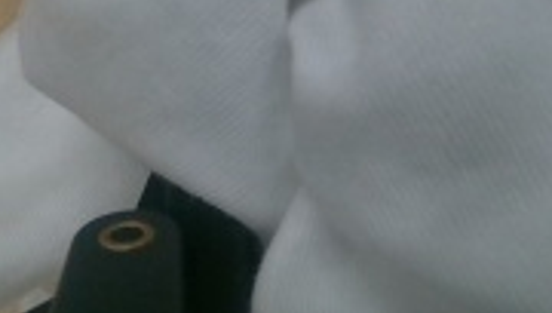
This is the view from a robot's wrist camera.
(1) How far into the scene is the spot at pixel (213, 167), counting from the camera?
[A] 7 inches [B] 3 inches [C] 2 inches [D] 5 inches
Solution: B
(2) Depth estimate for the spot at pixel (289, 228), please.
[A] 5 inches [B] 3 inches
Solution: B
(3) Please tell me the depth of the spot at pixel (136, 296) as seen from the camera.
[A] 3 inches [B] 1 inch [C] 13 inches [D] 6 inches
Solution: A
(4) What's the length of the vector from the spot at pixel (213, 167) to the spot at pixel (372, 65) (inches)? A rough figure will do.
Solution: 1 inch
